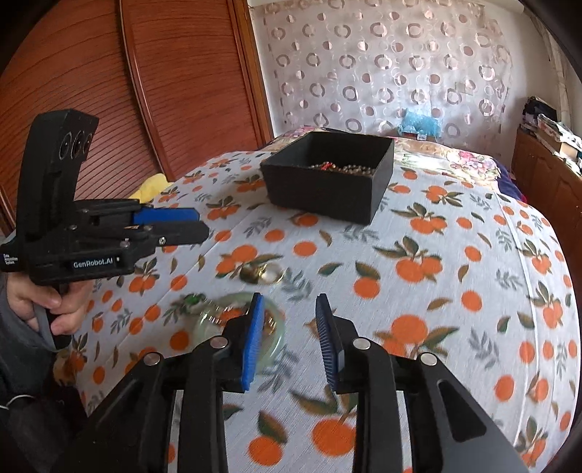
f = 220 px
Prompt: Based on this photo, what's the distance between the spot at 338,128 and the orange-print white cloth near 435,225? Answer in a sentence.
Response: The straight-line distance between the spot at 338,128 and the orange-print white cloth near 435,225 is 82.4 inches.

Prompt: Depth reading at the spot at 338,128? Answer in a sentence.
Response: From where the picture was taken, the spot at 338,128 is about 76.6 inches away.

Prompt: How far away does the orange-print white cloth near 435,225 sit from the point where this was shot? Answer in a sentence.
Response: The camera sees the orange-print white cloth near 435,225 at a depth of 7.9 inches.

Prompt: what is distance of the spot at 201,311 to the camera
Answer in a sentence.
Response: Measured from the camera, the spot at 201,311 is 7.0 inches away.

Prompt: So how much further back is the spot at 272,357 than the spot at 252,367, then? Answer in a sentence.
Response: From the camera, the spot at 272,357 is more distant than the spot at 252,367 by 2.7 inches.

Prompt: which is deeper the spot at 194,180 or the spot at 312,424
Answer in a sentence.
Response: In this photo, of the spot at 194,180 and the spot at 312,424, the more distant one is the spot at 194,180.

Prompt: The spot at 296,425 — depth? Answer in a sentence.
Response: The distance between the camera and the spot at 296,425 comes out to 4.1 inches.

